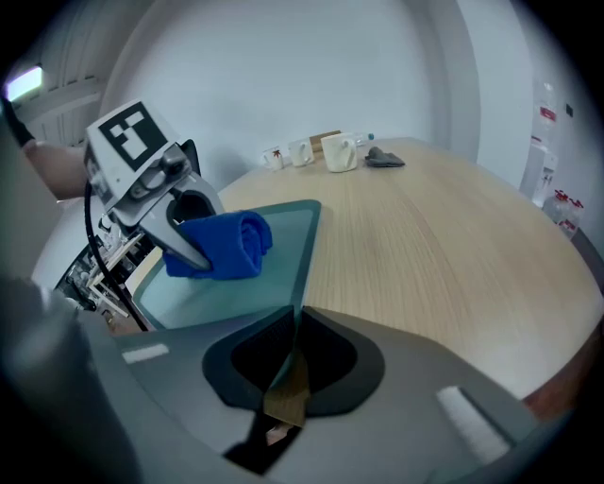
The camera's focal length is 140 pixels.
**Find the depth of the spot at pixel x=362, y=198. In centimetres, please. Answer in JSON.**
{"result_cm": 21.4}

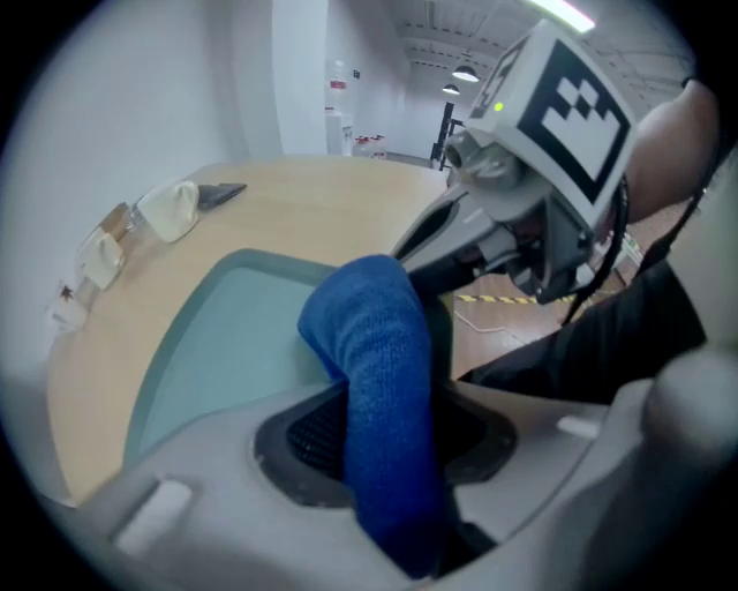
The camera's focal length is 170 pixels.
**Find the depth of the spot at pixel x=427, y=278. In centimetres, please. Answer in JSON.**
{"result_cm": 10.7}

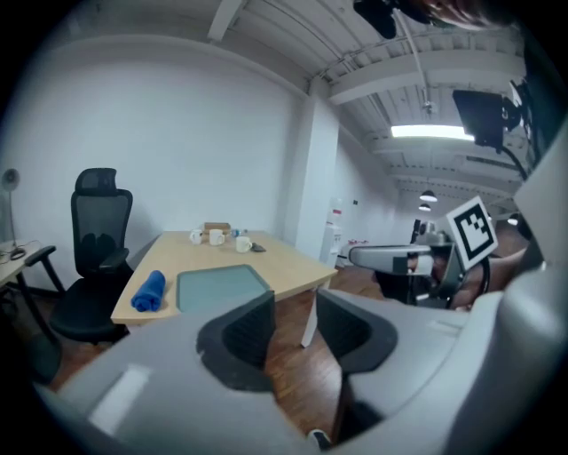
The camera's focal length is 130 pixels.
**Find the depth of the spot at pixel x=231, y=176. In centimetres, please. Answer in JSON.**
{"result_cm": 119.0}

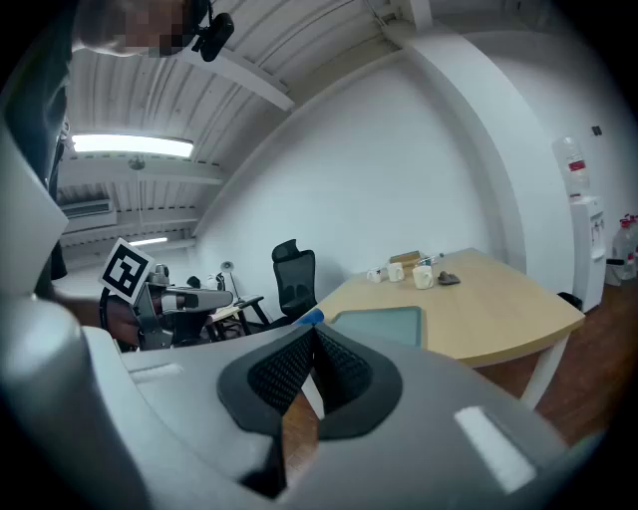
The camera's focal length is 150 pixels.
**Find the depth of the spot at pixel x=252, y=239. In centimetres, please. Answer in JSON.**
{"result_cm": 201.3}

